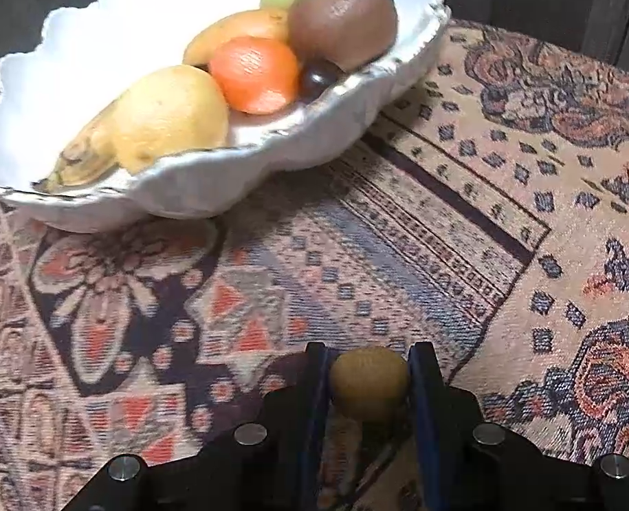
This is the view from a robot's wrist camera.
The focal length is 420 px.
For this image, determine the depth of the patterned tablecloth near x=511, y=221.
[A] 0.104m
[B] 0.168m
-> [B]
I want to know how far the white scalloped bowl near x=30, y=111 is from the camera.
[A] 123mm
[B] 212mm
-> [B]
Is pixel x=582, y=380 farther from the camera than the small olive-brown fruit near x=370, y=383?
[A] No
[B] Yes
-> [B]
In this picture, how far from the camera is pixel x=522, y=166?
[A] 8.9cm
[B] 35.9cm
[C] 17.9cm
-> [C]
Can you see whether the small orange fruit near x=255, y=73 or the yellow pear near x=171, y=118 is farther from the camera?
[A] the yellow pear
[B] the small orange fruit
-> [B]
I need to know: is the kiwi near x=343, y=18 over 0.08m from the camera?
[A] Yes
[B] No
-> [A]
